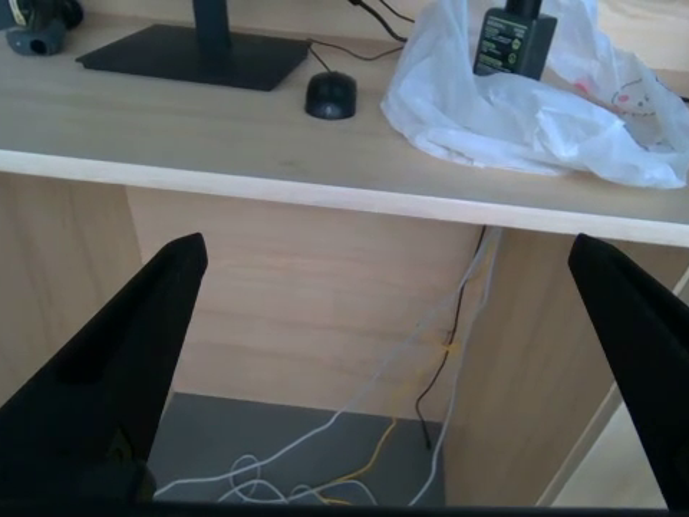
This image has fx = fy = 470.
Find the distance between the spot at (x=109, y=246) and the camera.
34.6 inches.
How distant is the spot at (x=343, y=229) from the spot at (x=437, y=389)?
19.4 inches.
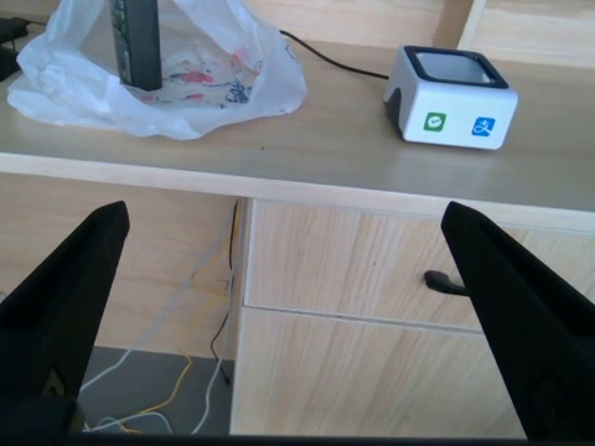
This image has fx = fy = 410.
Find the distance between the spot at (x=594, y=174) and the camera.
16.0 inches.
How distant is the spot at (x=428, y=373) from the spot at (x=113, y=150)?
16.0 inches.
